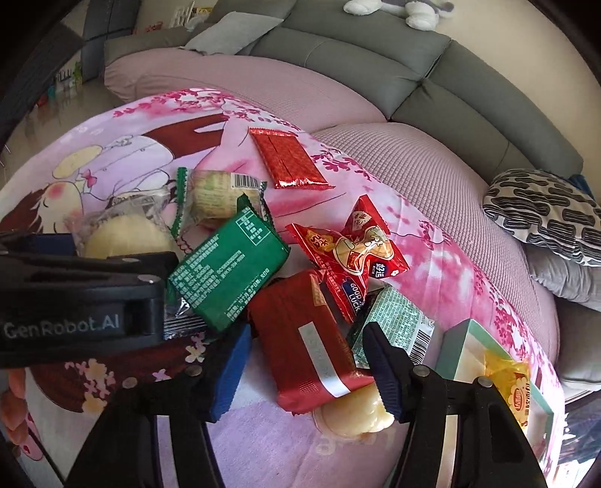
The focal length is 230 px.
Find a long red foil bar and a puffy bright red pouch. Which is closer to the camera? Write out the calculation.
Long red foil bar: at (291, 168), depth ≈ 21.0 cm
Puffy bright red pouch: at (307, 353), depth ≈ 10.2 cm
Compare the depths: 10.2 < 21.0
Answer: puffy bright red pouch
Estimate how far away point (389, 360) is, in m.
0.076
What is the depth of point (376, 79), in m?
0.618
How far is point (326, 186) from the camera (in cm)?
22.1
